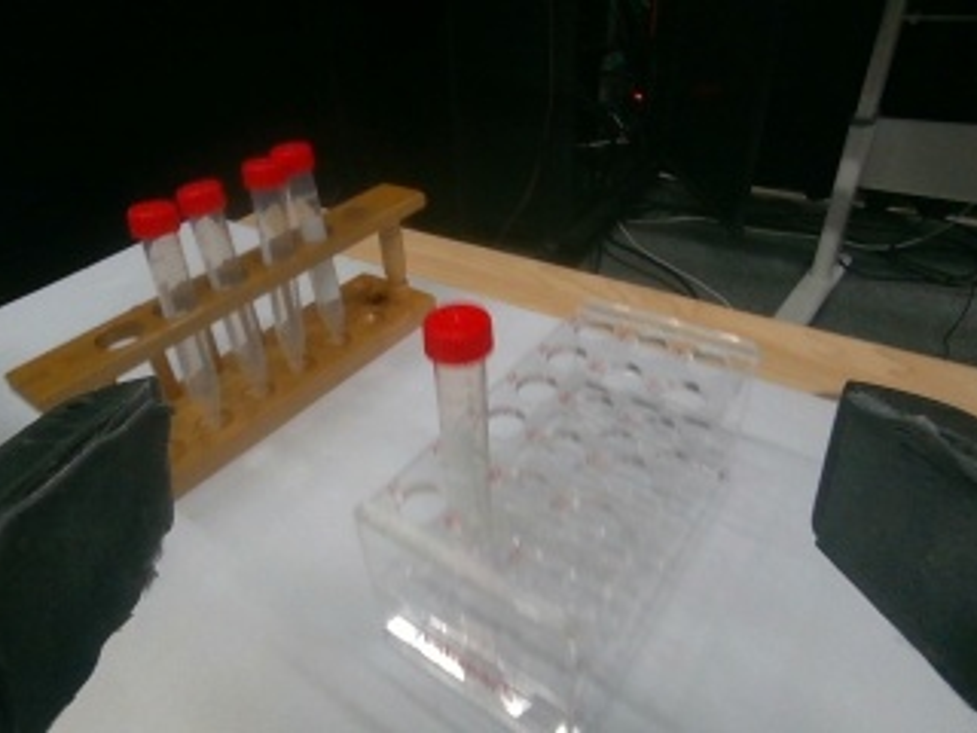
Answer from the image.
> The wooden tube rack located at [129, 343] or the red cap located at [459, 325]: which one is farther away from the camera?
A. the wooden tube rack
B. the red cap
A. the wooden tube rack
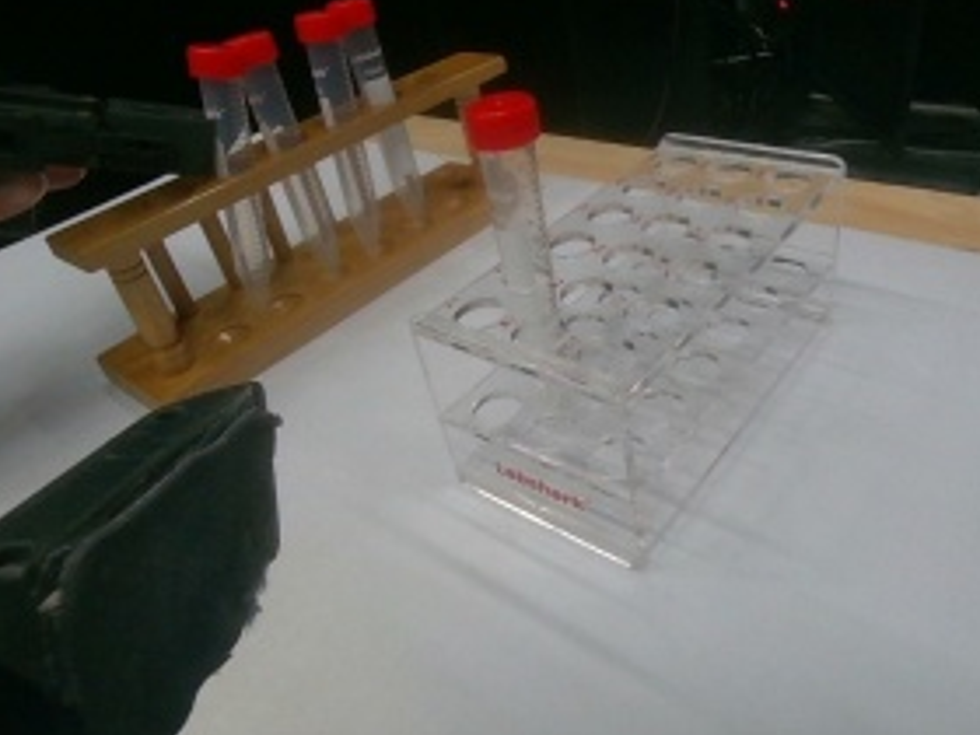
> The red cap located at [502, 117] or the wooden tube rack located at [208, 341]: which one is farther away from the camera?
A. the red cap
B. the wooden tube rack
B. the wooden tube rack
